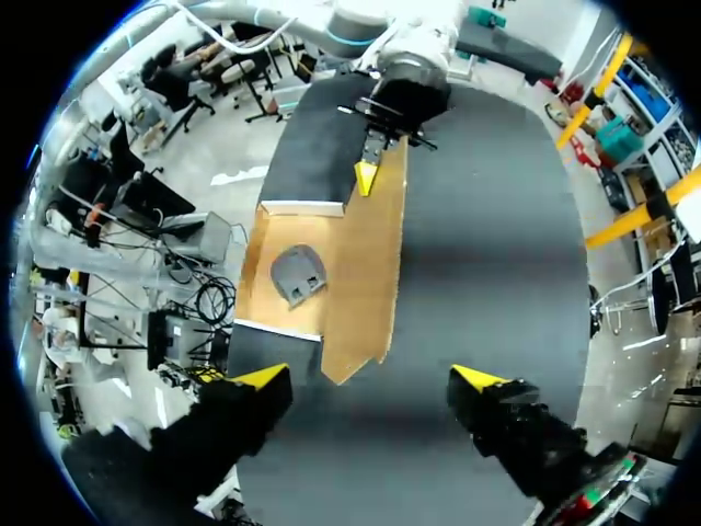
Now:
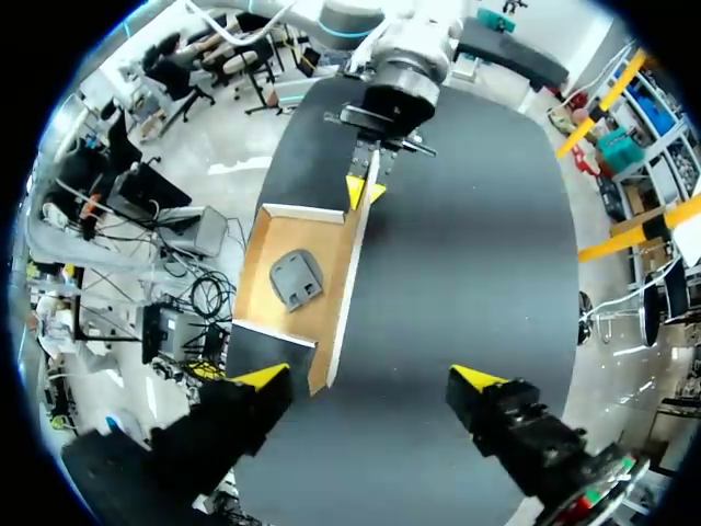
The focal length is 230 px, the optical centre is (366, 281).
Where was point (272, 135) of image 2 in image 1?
[272, 142]
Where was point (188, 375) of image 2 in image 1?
[195, 382]
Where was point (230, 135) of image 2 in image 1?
[232, 143]
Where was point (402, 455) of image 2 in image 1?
[412, 457]
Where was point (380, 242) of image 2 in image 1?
hidden
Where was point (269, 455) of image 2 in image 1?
[272, 458]
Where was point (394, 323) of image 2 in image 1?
[401, 317]
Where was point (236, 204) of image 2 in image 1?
[238, 210]
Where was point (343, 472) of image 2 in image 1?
[350, 477]
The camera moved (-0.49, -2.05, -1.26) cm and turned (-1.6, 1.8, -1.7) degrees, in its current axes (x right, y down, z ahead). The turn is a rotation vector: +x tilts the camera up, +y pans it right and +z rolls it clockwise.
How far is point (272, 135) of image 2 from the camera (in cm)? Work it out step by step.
Match in image 1: (272, 142)
Lens distortion: too large to triangulate
Estimated depth ≈ 130.6 cm
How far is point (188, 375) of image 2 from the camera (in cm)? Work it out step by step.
Match in image 1: (195, 382)
Lens distortion: too large to triangulate
Estimated depth ≈ 101.5 cm
